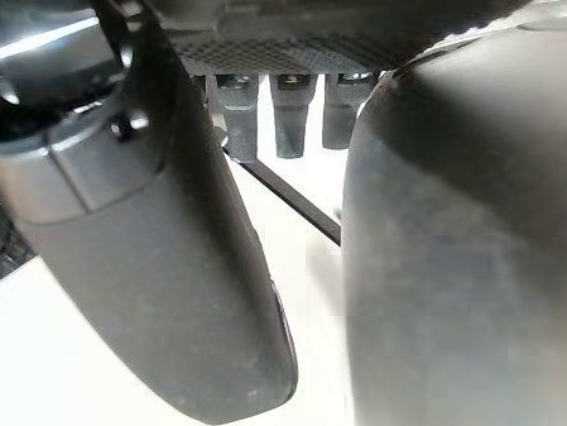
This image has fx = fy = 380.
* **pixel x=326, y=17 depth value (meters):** 0.066
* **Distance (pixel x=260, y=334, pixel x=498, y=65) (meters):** 0.129
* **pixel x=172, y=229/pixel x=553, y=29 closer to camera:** pixel x=172, y=229
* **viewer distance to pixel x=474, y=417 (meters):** 0.082
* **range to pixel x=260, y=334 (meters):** 0.077
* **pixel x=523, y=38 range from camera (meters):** 0.155
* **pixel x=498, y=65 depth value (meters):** 0.141
